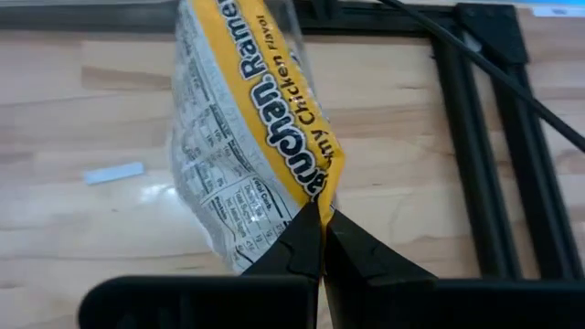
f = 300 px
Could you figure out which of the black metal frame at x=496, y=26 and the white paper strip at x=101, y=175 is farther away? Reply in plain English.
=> Farther: the black metal frame
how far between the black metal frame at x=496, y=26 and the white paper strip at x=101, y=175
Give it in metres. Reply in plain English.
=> I get 0.355 meters.
